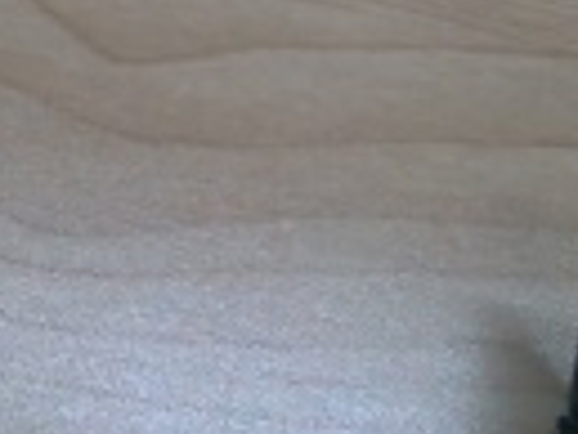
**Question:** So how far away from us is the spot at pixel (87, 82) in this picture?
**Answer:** 0.118 m

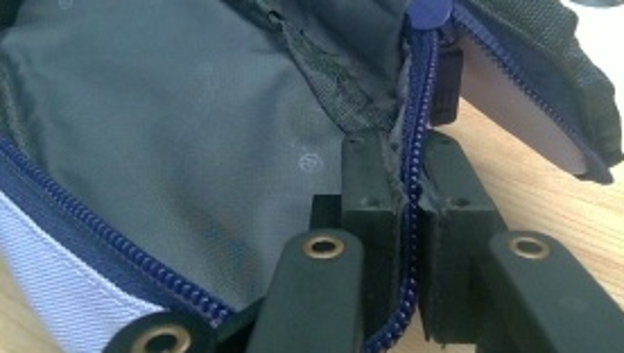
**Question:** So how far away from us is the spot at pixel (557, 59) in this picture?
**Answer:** 0.115 m

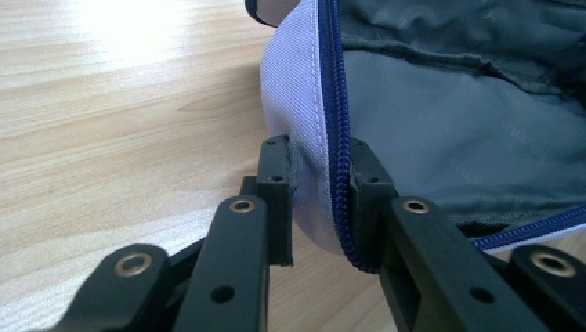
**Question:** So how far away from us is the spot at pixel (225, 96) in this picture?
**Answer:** 0.219 m

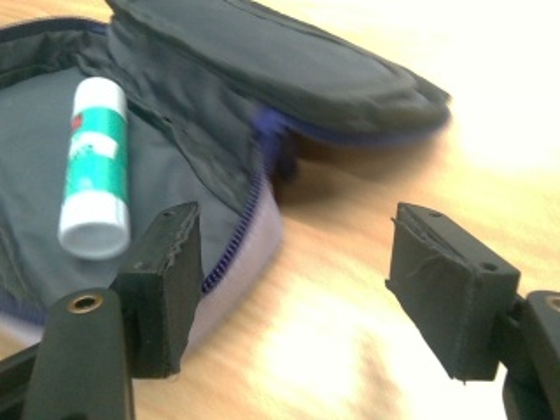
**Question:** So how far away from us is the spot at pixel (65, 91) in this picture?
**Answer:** 0.228 m

